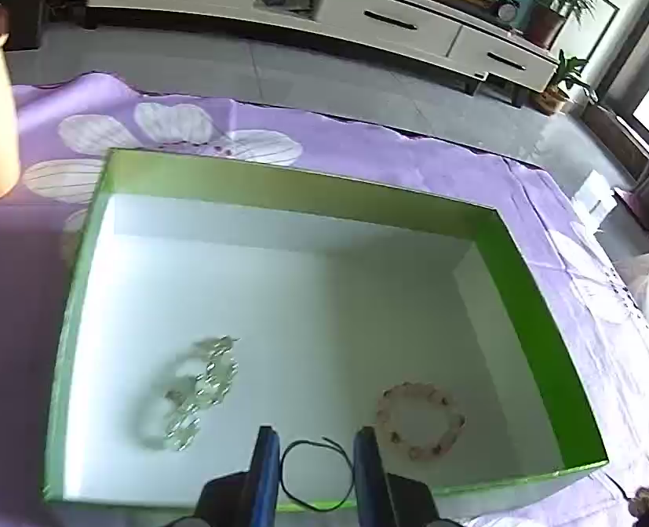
**Question:** In three-dimensional space, how far apart are point (510, 105) and point (100, 307)?
A: 11.88 m
B: 4.11 m
C: 6.99 m
D: 2.42 m
**Answer:** D

**Question:** What's the range from the camera to point (510, 105)?
A: 2.26 m
B: 3.34 m
**Answer:** A

**Question:** Distance between point (410, 86) and point (570, 50) please
A: 2.19 m
B: 1.13 m
**Answer:** B

**Question:** What is the depth value of point (100, 307)?
A: 0.27 m
B: 0.83 m
C: 0.47 m
**Answer:** A

